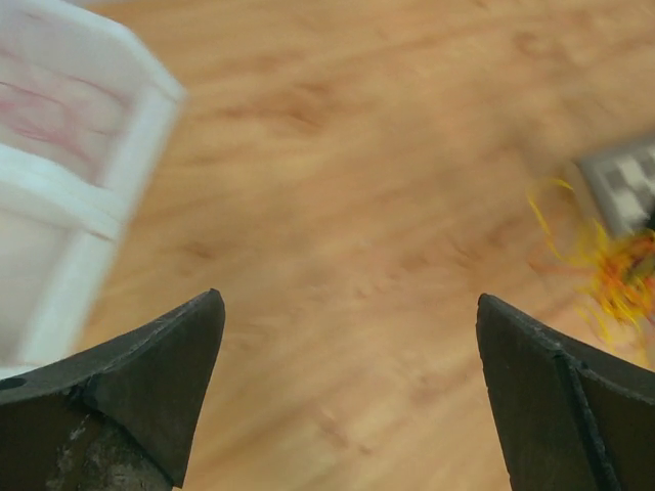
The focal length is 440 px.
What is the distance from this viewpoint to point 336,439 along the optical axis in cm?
35.4

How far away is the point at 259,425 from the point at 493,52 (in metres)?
0.471

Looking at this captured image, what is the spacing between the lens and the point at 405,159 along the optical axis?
0.438 meters

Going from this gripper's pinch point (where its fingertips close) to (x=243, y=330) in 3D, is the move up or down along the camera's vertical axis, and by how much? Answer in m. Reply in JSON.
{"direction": "down", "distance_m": 0.050}

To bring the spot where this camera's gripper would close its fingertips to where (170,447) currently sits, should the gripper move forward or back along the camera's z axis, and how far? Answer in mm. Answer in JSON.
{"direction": "back", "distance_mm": 42}

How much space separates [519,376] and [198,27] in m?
0.423

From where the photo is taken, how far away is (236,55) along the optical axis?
1.376ft

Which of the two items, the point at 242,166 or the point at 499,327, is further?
the point at 242,166

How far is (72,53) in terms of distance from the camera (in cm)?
33.3

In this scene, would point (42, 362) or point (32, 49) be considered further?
point (32, 49)

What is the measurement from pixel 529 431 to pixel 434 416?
300 millimetres

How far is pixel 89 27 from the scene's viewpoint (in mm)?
309

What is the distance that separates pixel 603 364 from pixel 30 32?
394mm

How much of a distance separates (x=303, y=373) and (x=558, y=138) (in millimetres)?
395

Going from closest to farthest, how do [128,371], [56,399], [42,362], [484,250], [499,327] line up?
[56,399] < [128,371] < [499,327] < [42,362] < [484,250]

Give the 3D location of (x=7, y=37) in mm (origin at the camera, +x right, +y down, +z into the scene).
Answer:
(-229, -150, 329)

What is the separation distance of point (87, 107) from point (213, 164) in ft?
0.342

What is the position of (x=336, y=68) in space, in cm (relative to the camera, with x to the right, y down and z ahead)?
(0.9, -17.8, 44.5)

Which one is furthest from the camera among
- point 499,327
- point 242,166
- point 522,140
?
point 522,140

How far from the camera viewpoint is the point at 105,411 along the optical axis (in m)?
0.079

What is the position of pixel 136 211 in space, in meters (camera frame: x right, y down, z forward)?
(-0.152, -0.027, 0.360)

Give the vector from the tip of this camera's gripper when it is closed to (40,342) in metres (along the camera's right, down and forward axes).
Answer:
(-0.185, 0.041, 0.133)

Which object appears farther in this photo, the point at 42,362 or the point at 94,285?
the point at 94,285

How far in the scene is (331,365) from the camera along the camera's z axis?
0.368 metres

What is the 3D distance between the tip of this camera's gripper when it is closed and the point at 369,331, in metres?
0.243

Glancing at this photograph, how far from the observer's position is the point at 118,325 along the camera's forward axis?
1.100 ft

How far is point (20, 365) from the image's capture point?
0.272 meters
